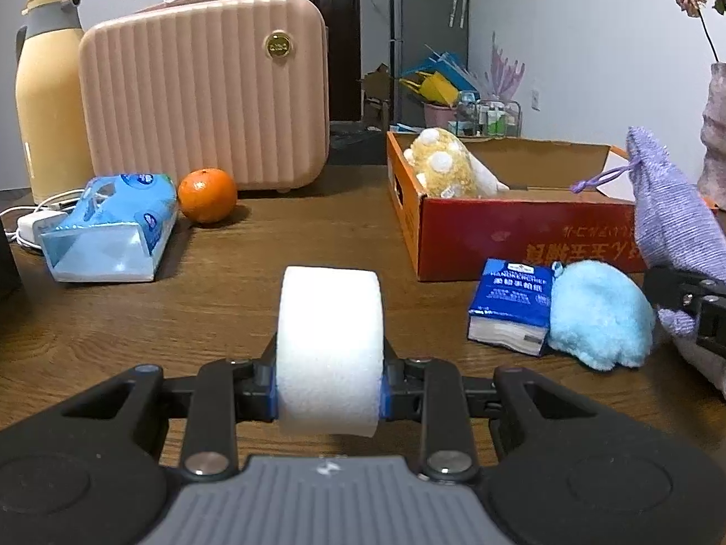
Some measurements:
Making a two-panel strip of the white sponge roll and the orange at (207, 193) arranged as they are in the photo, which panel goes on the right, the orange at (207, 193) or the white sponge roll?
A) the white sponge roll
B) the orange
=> A)
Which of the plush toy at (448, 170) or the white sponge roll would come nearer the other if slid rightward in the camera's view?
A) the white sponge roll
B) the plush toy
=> A)
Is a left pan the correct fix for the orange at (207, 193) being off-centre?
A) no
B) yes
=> B)
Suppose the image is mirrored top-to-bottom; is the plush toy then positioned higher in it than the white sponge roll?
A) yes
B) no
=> B)
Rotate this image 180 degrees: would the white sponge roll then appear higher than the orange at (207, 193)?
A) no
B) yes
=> B)
